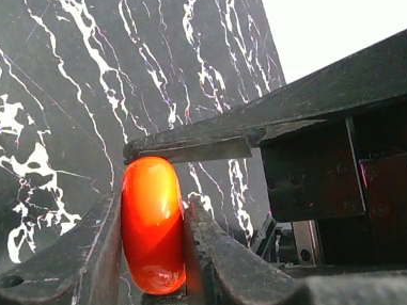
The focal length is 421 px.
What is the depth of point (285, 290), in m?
0.069
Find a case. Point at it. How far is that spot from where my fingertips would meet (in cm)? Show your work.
Where the fingertips would meet: pixel (152, 206), depth ≈ 14.9 cm
Case: pixel (153, 220), depth ≈ 13.3 cm
Ahead = object depth − fingertip depth = 13.3 − 14.9 = -1.6 cm
Right of the fingertips ≈ 0.0 cm
Down from the fingertips ≈ 0.2 cm
Total distance = √(ahead² + right² + down²) = √((-1.6)² + 0.0² + 0.2²) = 1.6 cm
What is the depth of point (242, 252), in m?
0.093
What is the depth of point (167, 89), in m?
0.395
